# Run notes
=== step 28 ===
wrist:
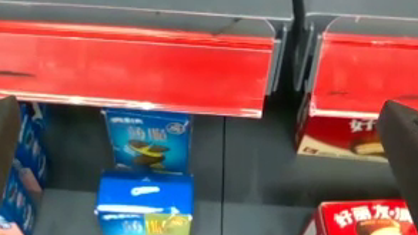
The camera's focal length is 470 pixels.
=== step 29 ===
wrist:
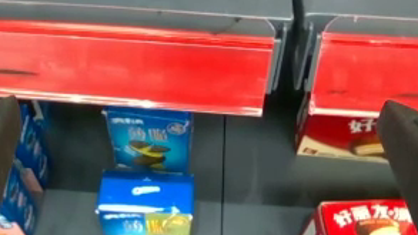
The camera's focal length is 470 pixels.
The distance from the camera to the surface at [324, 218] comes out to 0.498 m.
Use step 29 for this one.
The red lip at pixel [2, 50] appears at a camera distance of 0.222 m.
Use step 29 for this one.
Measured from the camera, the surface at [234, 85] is 0.235 m away.
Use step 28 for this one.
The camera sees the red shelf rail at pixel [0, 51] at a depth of 0.219 m.
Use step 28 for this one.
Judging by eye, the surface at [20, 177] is 0.530 m from the camera.
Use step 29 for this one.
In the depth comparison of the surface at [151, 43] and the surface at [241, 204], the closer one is the surface at [151, 43].
